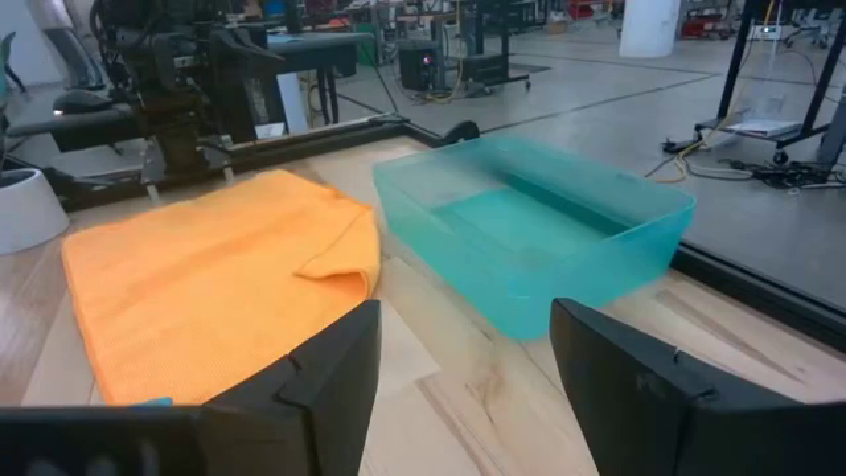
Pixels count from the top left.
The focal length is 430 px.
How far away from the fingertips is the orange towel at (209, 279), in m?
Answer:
Approximately 0.362 meters.
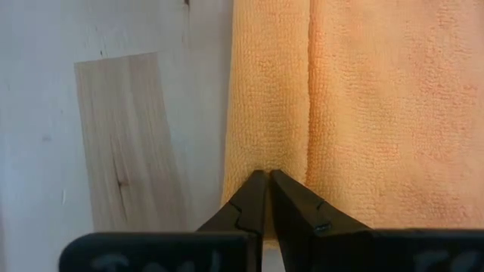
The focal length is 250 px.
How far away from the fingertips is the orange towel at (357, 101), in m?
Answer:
Approximately 0.055 meters.
